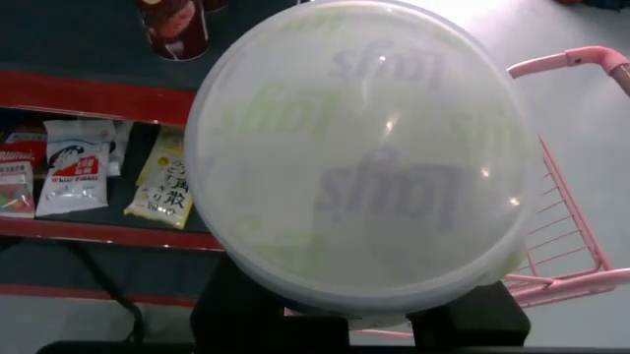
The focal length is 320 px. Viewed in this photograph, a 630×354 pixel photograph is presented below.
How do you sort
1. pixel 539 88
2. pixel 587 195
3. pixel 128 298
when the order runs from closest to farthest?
pixel 128 298 → pixel 587 195 → pixel 539 88

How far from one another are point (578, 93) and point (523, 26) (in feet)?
2.158

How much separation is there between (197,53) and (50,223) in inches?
22.54

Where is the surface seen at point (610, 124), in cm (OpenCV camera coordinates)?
(186.6, -33.5, 201.1)

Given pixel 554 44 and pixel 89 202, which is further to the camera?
pixel 554 44

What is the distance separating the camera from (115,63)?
35.2 centimetres

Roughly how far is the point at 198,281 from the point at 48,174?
0.518 meters

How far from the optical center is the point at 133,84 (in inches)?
13.42

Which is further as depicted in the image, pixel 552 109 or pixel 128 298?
pixel 552 109

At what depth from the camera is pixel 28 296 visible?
41.38 inches

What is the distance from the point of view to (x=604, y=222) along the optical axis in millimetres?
1619

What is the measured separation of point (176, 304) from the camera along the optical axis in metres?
1.026

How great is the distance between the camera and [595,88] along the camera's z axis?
2.194m

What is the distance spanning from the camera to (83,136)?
28.53 inches

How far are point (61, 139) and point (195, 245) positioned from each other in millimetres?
379

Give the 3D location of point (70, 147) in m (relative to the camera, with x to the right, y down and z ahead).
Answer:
(-0.532, -0.068, 0.709)

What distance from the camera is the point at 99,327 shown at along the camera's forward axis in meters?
1.040
